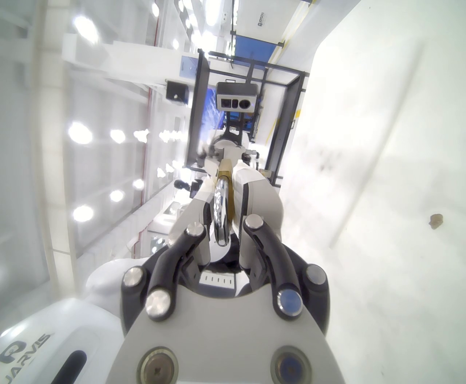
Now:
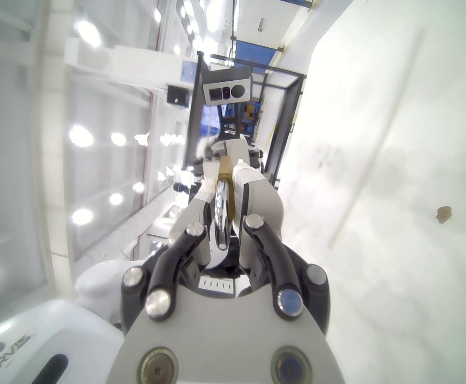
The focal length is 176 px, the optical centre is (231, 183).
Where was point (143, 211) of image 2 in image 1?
[144, 207]
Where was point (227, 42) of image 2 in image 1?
[226, 35]
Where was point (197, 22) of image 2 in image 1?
[196, 16]
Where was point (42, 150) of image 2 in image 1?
[41, 148]
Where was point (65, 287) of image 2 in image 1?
[68, 283]
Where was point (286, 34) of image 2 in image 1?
[287, 28]
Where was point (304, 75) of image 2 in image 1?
[305, 73]
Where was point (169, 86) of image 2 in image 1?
[168, 82]
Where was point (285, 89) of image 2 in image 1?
[286, 86]
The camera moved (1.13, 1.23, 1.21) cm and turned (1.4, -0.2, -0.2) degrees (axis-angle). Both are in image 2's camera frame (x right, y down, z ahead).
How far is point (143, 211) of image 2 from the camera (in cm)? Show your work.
Same point in image 1: (144, 207)
Lens distortion: small
Corrected for the turn = (144, 207) rotated by (-1.4, 0.2, 0.2) degrees = (144, 211)
Shift in x = 144 - 143 = 1 px, too small to triangulate
Depth: about 508.3 cm
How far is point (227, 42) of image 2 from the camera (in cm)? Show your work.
Same point in image 1: (226, 35)
Lens distortion: too large to triangulate
Depth: about 405.3 cm
